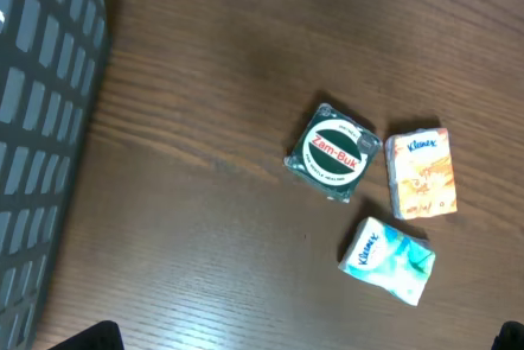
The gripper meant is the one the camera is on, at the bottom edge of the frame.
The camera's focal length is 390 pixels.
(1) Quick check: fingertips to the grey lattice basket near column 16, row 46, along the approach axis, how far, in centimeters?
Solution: 12.2 cm
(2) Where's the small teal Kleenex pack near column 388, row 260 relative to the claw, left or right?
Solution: right
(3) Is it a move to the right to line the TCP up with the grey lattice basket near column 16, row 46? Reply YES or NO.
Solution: NO
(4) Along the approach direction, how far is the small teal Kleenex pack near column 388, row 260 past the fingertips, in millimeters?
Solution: 200 mm
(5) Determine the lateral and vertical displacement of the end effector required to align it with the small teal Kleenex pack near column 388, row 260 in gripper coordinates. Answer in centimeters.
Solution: right 7.0 cm, down 10.8 cm
